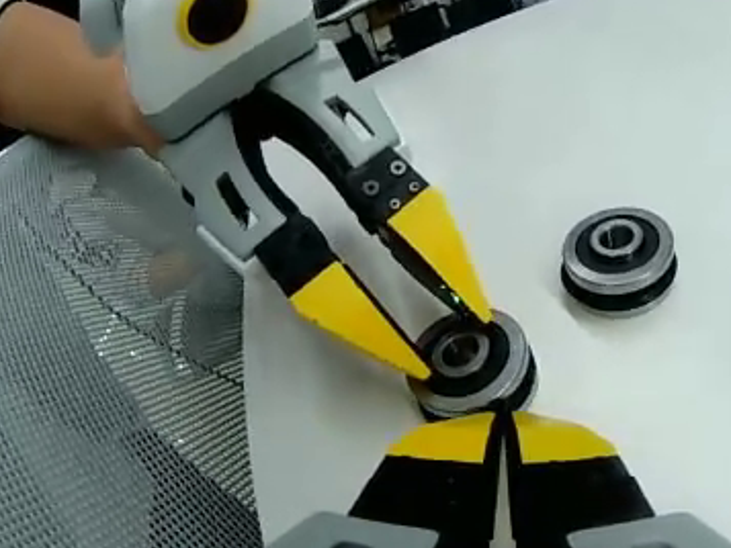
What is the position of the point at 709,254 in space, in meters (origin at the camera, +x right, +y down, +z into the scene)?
(0.129, -0.003, 0.127)

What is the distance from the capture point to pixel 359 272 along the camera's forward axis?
234 mm

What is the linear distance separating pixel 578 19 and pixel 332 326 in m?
0.51

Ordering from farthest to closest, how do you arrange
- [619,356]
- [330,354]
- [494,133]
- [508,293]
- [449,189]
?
[494,133] > [449,189] > [330,354] > [508,293] > [619,356]

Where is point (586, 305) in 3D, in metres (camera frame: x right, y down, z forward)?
(0.078, 0.013, 0.140)

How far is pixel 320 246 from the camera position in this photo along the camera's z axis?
0.465 ft

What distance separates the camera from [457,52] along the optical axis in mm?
500

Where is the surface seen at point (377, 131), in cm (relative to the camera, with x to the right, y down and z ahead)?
(0.3, -5.1, 15.1)

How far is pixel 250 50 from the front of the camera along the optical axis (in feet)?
0.39

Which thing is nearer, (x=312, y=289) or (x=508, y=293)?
(x=312, y=289)

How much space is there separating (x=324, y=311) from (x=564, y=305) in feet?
0.29

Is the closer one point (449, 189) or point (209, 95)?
point (209, 95)

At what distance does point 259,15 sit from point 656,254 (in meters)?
0.15

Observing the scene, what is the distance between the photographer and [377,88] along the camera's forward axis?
51.5 cm

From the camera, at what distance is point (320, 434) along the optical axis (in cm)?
16.6

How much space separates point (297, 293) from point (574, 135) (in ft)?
0.64

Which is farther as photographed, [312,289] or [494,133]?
[494,133]

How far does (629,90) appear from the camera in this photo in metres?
0.24

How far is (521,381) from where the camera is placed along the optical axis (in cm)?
12.5

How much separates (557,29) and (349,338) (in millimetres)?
470

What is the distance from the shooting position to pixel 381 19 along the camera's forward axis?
3212 mm

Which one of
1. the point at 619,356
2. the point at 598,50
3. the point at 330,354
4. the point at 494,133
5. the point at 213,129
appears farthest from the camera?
the point at 598,50

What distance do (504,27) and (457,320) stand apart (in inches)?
21.22
